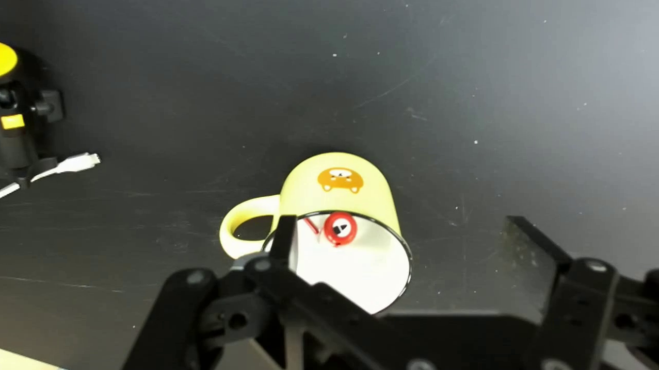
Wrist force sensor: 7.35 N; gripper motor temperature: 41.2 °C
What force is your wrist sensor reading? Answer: 7.35 N
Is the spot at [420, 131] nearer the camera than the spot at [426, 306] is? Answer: Yep
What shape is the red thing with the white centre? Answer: Round, like a disc
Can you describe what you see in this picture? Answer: A yellow mug with a small orange cartoon animal on it lies on its side on a dark, scuffed surface, with my black gripper at the bottom edge and a white cable and a black and yellow object at the left.
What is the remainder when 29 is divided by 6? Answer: 5
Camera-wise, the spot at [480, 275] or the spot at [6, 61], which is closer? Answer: The spot at [6, 61]
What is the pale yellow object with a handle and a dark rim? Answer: A mug
